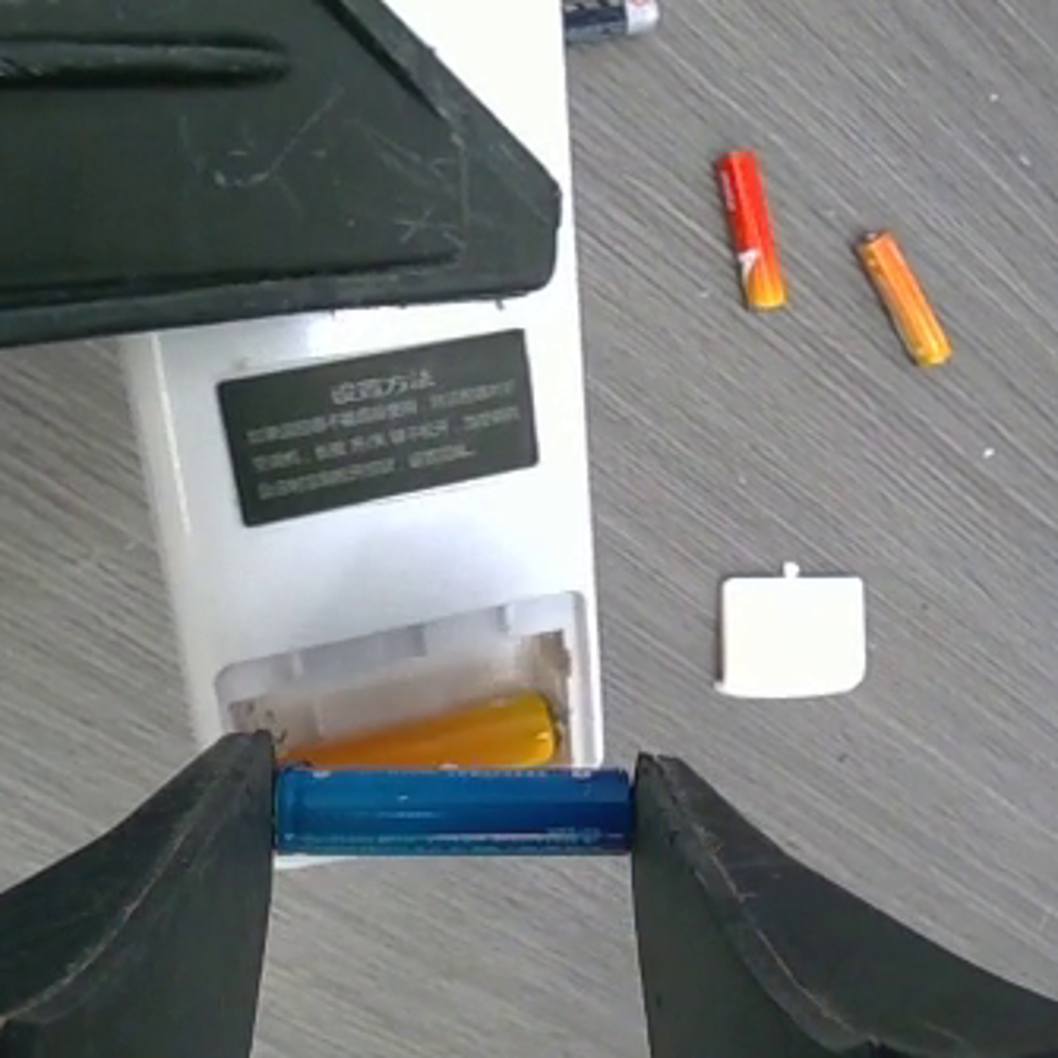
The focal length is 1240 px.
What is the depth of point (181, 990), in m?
0.10
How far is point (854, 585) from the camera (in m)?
0.37
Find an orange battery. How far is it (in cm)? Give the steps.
Position in the image: (756, 244)
Endpoints: (734, 153), (768, 308)
Apparent size = √((768 - 734)² + (308 - 153)²) = 159 px
Physical size ≈ 4.2 cm
Distance from the camera = focal length · physical size / apparent size = 1240 · 4.2 / 159 = 32.8 cm
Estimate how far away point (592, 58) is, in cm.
32.6
